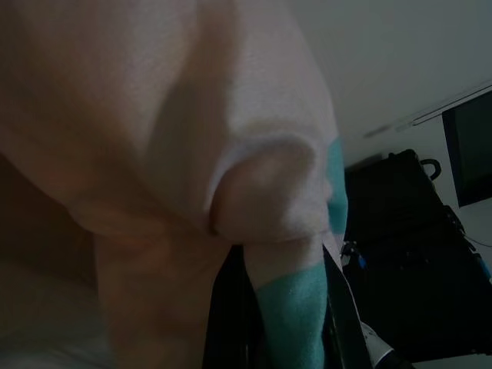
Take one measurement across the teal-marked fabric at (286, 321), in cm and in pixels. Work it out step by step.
Physical size ~ 1.3 cm
Opposite edges: (264, 325), (324, 315)
Size in pixels = sqrt((324 - 264)**2 + (325 - 315)**2) = 61 px
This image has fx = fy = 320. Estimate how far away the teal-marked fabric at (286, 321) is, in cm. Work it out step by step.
Depth = focal length * physical size / size in pixels = 320 * 1.3 / 61 = 6.8 cm
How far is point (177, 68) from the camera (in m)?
0.07
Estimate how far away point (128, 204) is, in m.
0.10
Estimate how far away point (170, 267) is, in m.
0.11
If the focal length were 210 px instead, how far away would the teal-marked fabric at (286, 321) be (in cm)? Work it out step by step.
Depth = focal length * physical size / size in pixels = 210 * 1.3 / 61 = 4.5 cm
